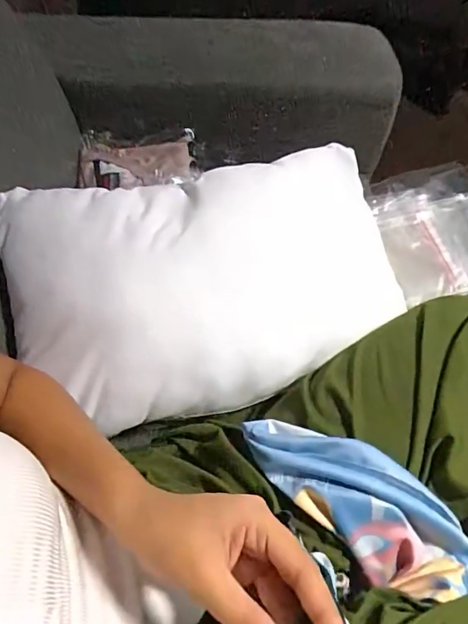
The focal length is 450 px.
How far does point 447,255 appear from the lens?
0.633 meters

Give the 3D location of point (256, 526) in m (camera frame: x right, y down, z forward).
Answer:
(0.012, 0.113, 0.230)

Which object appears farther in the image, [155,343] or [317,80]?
[317,80]

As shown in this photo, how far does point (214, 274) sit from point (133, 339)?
97mm

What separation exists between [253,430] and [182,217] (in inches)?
8.90

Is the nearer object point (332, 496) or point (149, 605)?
point (149, 605)

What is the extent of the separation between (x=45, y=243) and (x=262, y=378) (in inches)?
10.50

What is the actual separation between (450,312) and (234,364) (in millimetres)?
236

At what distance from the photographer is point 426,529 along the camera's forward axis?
42.3cm

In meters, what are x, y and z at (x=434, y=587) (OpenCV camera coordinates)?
(0.189, 0.259, 0.414)

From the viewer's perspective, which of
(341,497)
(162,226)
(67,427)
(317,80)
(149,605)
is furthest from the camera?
(317,80)

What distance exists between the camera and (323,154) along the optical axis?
1.976 ft

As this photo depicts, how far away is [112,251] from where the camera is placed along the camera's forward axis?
437 millimetres

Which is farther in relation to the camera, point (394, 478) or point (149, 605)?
point (394, 478)

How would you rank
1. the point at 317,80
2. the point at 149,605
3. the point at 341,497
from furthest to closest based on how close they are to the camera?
1. the point at 317,80
2. the point at 341,497
3. the point at 149,605

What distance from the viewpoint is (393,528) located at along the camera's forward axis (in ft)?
1.301

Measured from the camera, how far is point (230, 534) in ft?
0.752

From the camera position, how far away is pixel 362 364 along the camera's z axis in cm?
53.5

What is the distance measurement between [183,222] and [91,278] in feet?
0.348

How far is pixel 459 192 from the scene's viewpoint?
687 mm

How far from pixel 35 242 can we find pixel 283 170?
11.39 inches

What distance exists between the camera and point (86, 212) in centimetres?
46.0

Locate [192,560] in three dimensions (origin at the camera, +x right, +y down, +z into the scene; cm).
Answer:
(-2.1, 12.7, 22.3)
